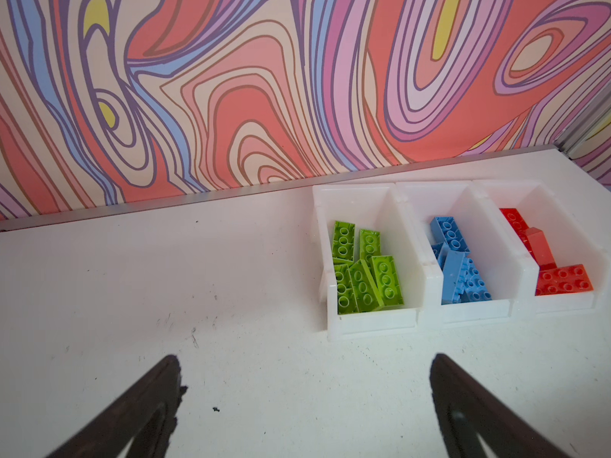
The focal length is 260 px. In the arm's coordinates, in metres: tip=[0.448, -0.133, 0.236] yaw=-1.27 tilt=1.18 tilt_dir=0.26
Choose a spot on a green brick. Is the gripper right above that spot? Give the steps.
Green brick: at (383, 263)
Going straight down, the gripper lands at: (285, 429)
Error right in the picture ≈ 0.128 m
Error up in the picture ≈ 0.170 m
Picture right, in the arm's axes = (cos(yaw), sin(yaw)) = (cos(-1.27), sin(-1.27)) = (0.296, -0.955)
Picture up, in the arm's axes = (-sin(yaw), cos(yaw)) = (0.955, 0.296)
Move = error right × picture right + error up × picture up = 0.128 × (0.296, -0.955) + 0.170 × (0.955, 0.296) = (0.200, -0.072) m
New position = tip + move = (0.448, -0.133) + (0.200, -0.072) = (0.648, -0.205) m
Length of the move = √(0.200² + (-0.072)²) = 0.213 m
Lined up (within 0.02 m)? 0.213 ≥ 0.02, so no
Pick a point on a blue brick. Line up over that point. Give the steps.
Blue brick: at (444, 226)
Going straight down, the gripper lands at: (285, 429)
Error right in the picture ≈ 0.244 m
Error up in the picture ≈ 0.239 m
Picture right, in the arm's axes = (cos(yaw), sin(yaw)) = (cos(-1.27), sin(-1.27)) = (0.296, -0.955)
Picture up, in the arm's axes = (-sin(yaw), cos(yaw)) = (0.955, 0.296)
Move = error right × picture right + error up × picture up = 0.244 × (0.296, -0.955) + 0.239 × (0.955, 0.296) = (0.300, -0.162) m
New position = tip + move = (0.448, -0.133) + (0.300, -0.162) = (0.748, -0.295) m
Length of the move = √(0.300² + (-0.162)²) = 0.341 m
Already lined up (within 0.02 m)? 0.341 ≥ 0.02, so no
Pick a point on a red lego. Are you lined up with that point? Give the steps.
Red lego: at (568, 279)
Going straight down, the gripper lands at: (285, 429)
Error right in the picture ≈ 0.366 m
Error up in the picture ≈ 0.141 m
Picture right, in the arm's axes = (cos(yaw), sin(yaw)) = (cos(-1.27), sin(-1.27)) = (0.296, -0.955)
Picture up, in the arm's axes = (-sin(yaw), cos(yaw)) = (0.955, 0.296)
Move = error right × picture right + error up × picture up = 0.366 × (0.296, -0.955) + 0.141 × (0.955, 0.296) = (0.243, -0.308) m
New position = tip + move = (0.448, -0.133) + (0.243, -0.308) = (0.691, -0.441) m
Length of the move = √(0.243² + (-0.308)²) = 0.392 m
Lined up (within 0.02 m)? 0.392 ≥ 0.02, so no
